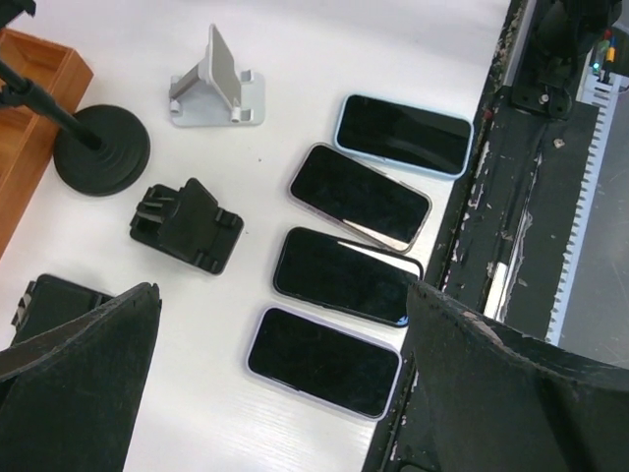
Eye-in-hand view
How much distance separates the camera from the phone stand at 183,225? Its depth is about 39.3 cm.
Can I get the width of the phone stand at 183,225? Just about 7.0 cm.
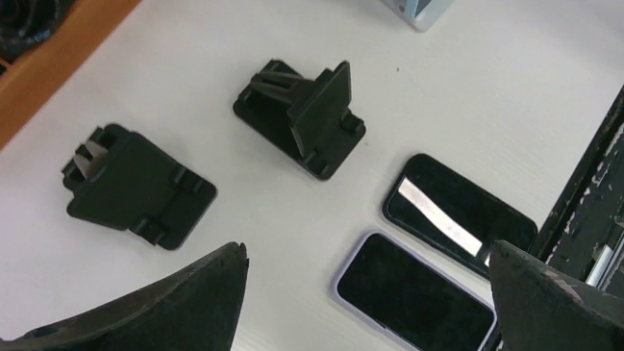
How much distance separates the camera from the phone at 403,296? Its depth is about 38.4 cm.
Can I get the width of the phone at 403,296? Just about 7.3 cm.
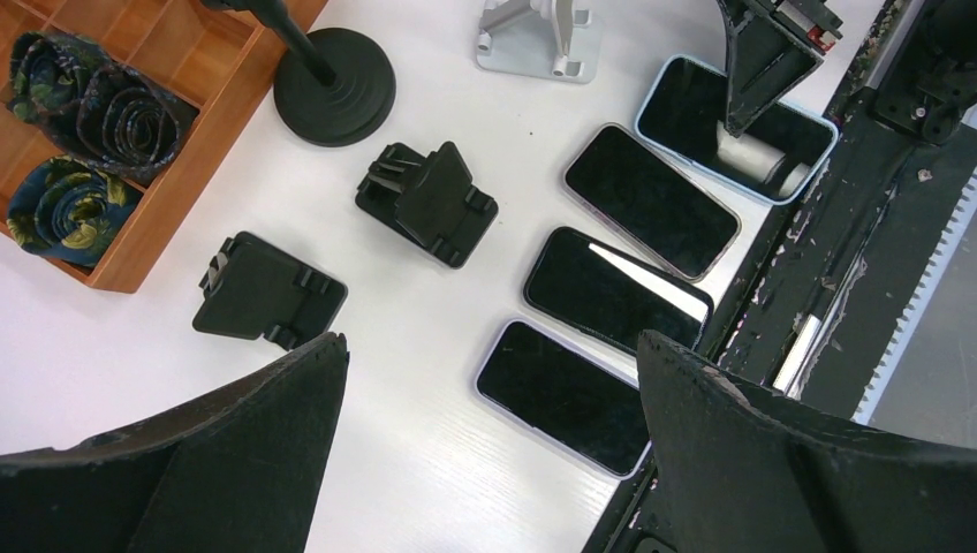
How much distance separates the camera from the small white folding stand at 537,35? Its depth is about 45.1 cm.
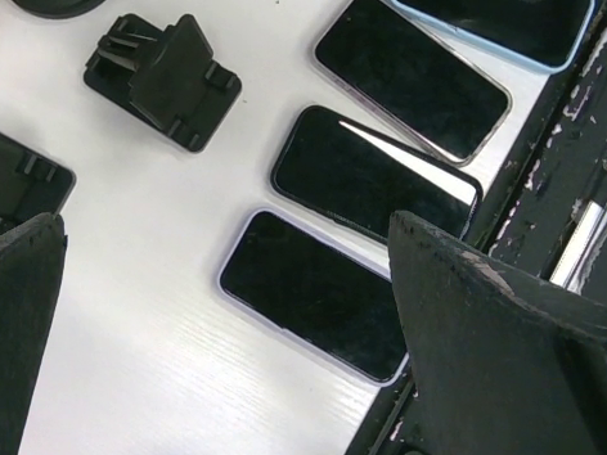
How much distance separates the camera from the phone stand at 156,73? Its depth is about 35.0 cm.
